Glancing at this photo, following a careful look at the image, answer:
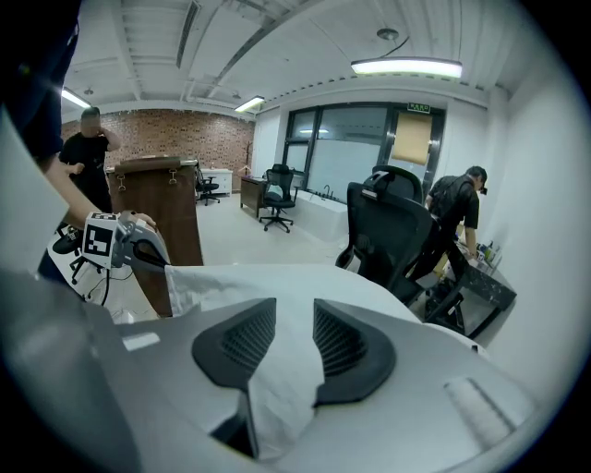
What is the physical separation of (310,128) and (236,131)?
236.6 centimetres

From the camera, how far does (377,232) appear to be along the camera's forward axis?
2.130ft

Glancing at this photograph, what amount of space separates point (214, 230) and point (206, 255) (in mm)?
681

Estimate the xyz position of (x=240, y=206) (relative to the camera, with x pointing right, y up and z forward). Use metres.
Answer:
(-1.383, 0.630, 3.320)

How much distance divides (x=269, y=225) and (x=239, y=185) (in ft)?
8.82

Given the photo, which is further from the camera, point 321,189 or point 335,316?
point 321,189

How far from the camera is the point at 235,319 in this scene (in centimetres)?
7.0

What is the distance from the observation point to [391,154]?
6.513ft

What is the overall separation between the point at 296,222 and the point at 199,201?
2703 millimetres

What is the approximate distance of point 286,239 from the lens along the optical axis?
7.421ft

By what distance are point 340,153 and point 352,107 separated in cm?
103.6

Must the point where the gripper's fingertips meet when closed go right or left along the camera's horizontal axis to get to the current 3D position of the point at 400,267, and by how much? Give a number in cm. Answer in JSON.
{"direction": "right", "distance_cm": 46.4}

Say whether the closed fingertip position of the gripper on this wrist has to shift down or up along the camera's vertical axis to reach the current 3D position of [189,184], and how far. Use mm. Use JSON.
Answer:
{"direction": "up", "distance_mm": 272}

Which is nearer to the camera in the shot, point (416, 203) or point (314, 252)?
point (416, 203)

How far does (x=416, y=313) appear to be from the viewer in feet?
3.63

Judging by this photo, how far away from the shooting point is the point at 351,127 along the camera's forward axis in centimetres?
233.8

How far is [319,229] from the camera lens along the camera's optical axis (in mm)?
2449

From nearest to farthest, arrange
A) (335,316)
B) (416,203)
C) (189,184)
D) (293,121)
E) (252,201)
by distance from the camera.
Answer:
(335,316) → (416,203) → (189,184) → (252,201) → (293,121)

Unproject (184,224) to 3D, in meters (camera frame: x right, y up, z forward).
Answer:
(-0.554, 0.038, 0.584)

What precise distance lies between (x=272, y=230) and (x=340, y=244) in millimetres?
1222

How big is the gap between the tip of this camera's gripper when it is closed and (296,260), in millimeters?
1738

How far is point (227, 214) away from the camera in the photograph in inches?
109.65

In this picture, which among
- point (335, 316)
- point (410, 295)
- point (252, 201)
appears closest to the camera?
point (335, 316)

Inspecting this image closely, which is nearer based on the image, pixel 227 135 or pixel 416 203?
pixel 416 203

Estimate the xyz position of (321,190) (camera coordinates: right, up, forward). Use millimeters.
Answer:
(605, 963, 3182)

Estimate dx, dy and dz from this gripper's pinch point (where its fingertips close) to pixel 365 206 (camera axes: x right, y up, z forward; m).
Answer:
(0.367, 0.185, 0.572)

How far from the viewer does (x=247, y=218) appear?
9.088 feet
